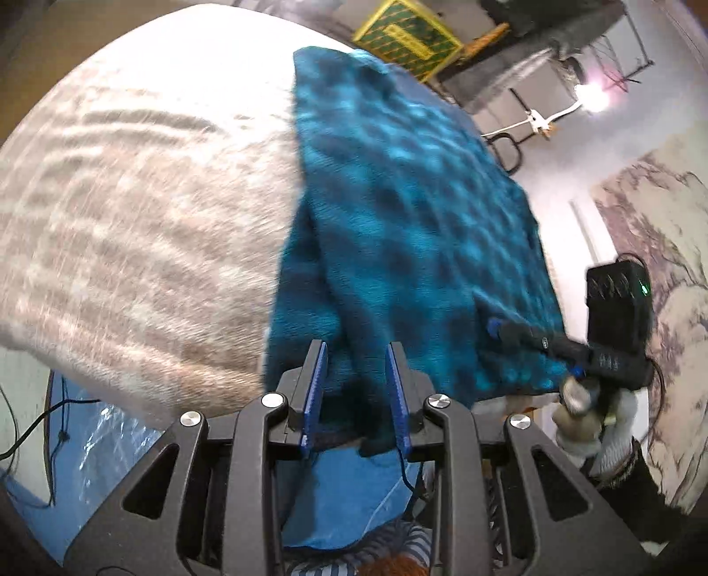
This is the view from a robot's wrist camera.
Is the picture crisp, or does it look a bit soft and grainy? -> A bit soft and grainy
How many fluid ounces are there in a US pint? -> There are 16 US fluid ounces in a US pint.
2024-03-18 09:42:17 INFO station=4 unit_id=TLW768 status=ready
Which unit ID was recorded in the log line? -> TLW768
The beige bed cover near <133, 231> from point <548, 217>, distance, in inches? No need to be exact. Digits only. -> 66
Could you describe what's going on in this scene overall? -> A wide-angle view looks past a dark two-fingered gripper at a blue checked cloth lying on a pale, plaid-patterned padded surface. On the right, a gloved hand is near another black device, and a bright light shines near the top right. Cables and blue material are visible below.
Estimate the distance that separates point <251, 259> and point <558, 164>. [inches] No need to be exact. Digits only. -> 72
For point <548, 217> and point <251, 259>, whose distance to the camera is larger? -> point <548, 217>
Does point <558, 164> or point <444, 301> sit farther from the camera? -> point <558, 164>
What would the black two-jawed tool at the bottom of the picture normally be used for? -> Gripping and picking things up
